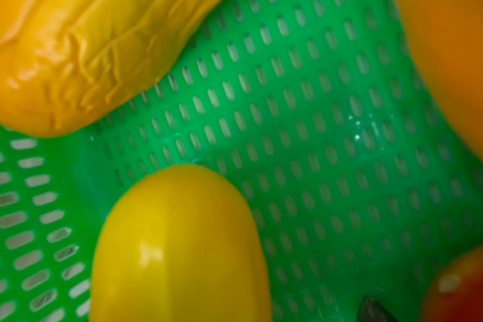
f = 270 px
If the yellow mango near (76,0) slid sideways at a constant speed, which way, right or left, would get it out of the photo later?
A: right
B: left
A: right
Which way should the gripper move sideways to bump into the yellow mango near (76,0), left or right, from the camera's view?
A: left
B: right
A: left
